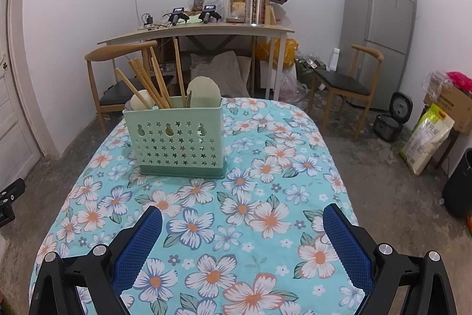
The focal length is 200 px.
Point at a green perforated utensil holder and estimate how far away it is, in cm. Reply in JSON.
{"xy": [179, 142], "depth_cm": 34.2}
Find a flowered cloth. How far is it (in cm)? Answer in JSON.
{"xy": [242, 276], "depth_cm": 23.4}
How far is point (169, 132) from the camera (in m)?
0.332
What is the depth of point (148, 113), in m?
0.309
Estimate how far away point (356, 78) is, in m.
1.702
